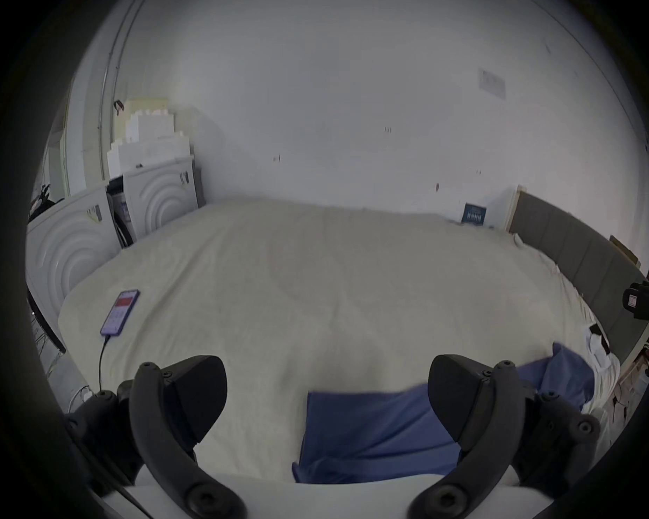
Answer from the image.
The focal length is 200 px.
How far does the surface at (426, 213) sit from the surface at (284, 417)? Reply in plain English.
The surface at (284, 417) and the surface at (426, 213) are 1.241m apart.
Tell me the distance from the viewpoint to the surface at (284, 417). Reply in plain English.
The picture puts the surface at (284, 417) at a depth of 0.216m.
Is the distance from the camera to the surface at (289, 151) smaller than the distance from the camera to the surface at (296, 423)?
no
From the camera's viewpoint, is the surface at (386, 248) closer in than the surface at (426, 213)?
yes
